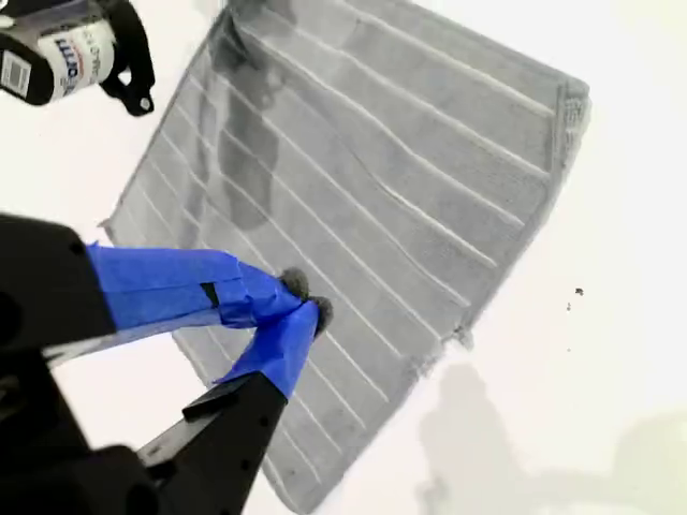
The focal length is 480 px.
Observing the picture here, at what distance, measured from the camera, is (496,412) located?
0.675 feet

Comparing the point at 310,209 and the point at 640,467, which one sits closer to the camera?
the point at 640,467

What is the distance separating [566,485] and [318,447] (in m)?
0.119

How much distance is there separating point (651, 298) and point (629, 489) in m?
0.071

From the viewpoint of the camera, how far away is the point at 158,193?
0.334 m

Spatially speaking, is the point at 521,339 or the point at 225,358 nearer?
the point at 521,339

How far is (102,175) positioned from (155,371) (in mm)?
159

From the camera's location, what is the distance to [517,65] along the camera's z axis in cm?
20.7

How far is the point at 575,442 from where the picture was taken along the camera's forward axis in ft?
0.622

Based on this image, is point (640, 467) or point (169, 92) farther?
point (169, 92)

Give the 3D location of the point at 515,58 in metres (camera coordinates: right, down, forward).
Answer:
(0.072, -0.084, 0.207)

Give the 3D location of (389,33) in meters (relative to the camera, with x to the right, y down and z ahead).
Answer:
(0.021, -0.110, 0.241)

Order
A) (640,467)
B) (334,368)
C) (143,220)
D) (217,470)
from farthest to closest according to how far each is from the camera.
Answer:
(143,220) → (334,368) → (640,467) → (217,470)

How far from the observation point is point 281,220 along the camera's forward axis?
0.272 m

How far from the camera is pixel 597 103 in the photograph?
0.190m

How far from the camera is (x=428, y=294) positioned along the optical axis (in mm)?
223

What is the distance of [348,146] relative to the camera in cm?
25.0

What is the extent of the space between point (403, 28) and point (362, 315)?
0.142 metres

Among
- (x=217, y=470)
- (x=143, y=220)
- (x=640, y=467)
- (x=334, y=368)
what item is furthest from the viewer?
(x=143, y=220)

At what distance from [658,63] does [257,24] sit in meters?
0.212

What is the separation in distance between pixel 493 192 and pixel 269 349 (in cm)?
13.4

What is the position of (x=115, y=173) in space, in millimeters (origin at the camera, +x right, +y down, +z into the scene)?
(-173, -62, 363)

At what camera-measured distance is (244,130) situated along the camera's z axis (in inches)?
11.48
